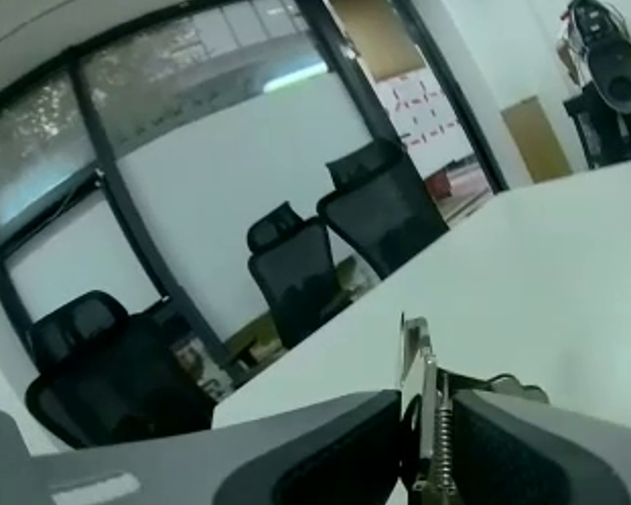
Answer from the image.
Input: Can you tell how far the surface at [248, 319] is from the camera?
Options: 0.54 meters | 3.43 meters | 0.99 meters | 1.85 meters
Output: 1.85 meters
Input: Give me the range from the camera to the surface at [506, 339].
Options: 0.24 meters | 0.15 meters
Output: 0.24 meters
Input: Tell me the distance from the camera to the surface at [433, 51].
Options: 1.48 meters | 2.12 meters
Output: 2.12 meters
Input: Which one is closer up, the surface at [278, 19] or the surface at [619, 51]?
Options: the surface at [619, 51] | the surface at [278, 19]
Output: the surface at [619, 51]
